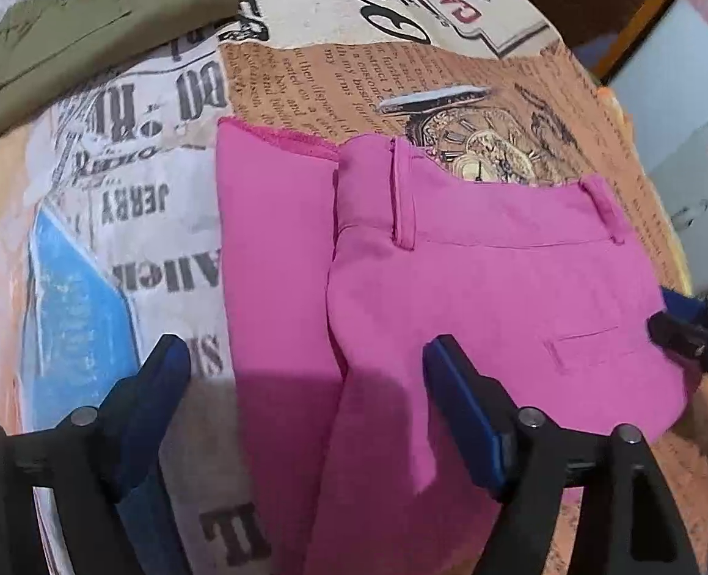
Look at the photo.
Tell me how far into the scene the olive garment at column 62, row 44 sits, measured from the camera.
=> 0.155 m.
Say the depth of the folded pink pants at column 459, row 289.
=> 0.136 m.
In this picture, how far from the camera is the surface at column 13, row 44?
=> 0.161 m.
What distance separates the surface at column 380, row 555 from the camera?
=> 0.089 m.
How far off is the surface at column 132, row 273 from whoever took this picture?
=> 0.124 m.
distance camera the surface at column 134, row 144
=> 0.156 m.
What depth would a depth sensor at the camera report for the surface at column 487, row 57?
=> 0.307 m.
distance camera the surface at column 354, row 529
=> 0.092 m.
